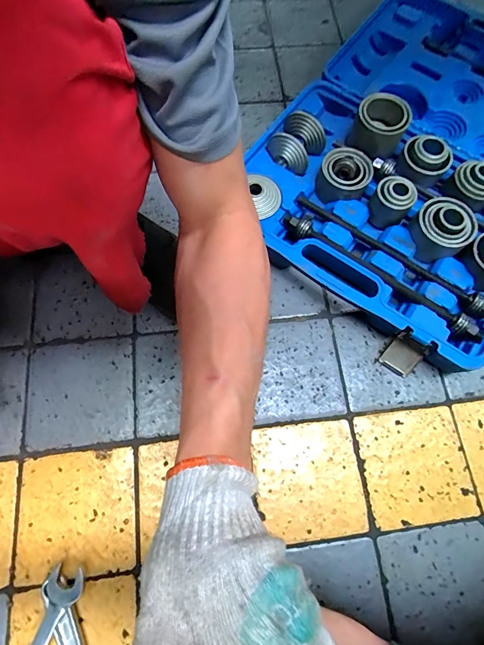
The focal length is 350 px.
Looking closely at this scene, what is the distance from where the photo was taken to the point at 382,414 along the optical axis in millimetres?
522

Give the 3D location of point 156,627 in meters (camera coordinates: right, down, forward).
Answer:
(-0.042, 0.152, 0.175)

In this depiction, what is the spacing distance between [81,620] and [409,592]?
1.341 feet

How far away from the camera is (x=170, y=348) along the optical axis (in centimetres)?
54.4

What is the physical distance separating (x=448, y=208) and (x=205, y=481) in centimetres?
56.2

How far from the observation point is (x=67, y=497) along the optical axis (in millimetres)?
472

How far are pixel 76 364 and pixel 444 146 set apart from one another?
0.706 meters

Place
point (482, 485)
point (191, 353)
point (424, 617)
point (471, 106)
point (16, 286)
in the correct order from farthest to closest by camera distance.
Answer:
point (471, 106) → point (16, 286) → point (482, 485) → point (424, 617) → point (191, 353)

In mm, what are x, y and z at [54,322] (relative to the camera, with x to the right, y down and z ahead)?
(-293, 0, 550)

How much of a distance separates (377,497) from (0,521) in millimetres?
505

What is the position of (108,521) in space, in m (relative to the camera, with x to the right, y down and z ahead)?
(-0.176, 0.263, 0.465)

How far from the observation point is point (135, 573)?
447 mm

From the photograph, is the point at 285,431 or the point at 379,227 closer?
the point at 285,431

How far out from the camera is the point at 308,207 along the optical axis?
600 mm

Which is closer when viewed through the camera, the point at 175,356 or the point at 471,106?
the point at 175,356

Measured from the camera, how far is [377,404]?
1.734 ft

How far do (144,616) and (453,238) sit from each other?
59.5cm

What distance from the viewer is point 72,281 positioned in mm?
571

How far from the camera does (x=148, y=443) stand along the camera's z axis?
1.638 ft

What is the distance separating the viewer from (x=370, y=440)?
51.2 centimetres

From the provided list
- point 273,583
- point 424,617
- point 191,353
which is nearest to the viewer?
point 273,583

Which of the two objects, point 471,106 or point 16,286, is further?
point 471,106

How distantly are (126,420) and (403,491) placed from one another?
1.318 feet
